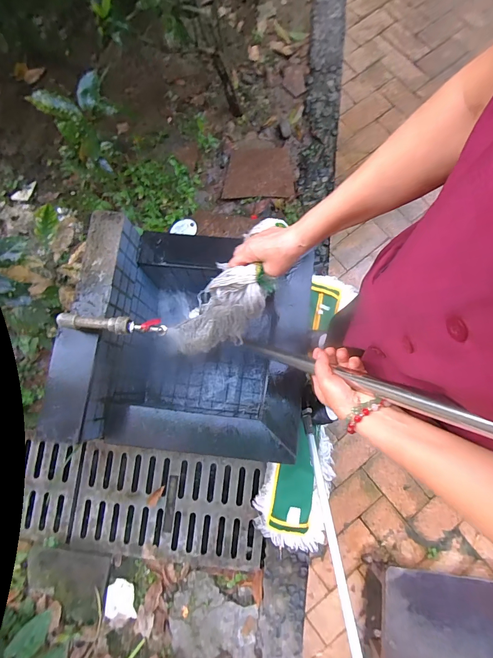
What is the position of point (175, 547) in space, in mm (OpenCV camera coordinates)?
(-249, 768, 1154)

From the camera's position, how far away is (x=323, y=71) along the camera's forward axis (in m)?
1.524

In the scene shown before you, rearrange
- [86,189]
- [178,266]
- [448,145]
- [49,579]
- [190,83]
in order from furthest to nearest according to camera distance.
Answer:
[190,83] → [86,189] → [49,579] → [178,266] → [448,145]

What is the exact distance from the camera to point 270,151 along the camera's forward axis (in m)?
1.468

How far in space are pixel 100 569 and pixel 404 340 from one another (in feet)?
4.367

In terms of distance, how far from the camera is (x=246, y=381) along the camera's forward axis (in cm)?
124.1

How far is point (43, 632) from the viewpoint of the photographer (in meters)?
0.979

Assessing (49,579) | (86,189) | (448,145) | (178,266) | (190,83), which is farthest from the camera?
(190,83)

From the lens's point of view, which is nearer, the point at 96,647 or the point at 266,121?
the point at 96,647

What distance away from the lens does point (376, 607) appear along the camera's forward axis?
1073 mm

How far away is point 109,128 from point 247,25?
2.665ft

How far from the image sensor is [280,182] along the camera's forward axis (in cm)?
143.0

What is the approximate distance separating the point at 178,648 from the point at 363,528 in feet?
2.359

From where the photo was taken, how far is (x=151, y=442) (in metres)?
0.898

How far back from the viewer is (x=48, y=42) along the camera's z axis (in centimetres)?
146.5

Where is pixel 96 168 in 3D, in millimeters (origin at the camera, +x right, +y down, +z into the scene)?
(-456, -488, 998)

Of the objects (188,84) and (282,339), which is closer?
(282,339)

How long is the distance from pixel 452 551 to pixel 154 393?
1.160 m

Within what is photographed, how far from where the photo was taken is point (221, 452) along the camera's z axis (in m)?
0.882

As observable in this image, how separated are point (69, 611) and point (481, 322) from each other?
4.921 feet

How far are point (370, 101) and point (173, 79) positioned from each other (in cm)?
89.6

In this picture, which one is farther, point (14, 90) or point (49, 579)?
point (14, 90)

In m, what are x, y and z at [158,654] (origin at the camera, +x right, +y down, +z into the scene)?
(-0.285, 1.061, 1.069)
